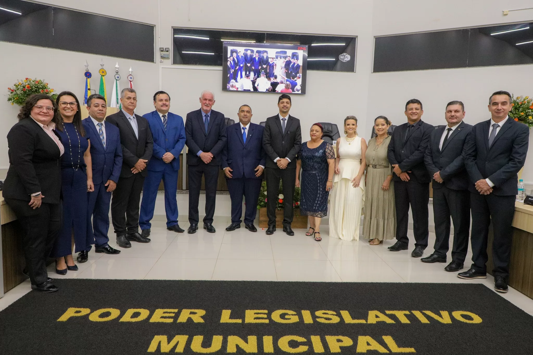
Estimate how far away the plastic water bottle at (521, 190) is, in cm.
365.2
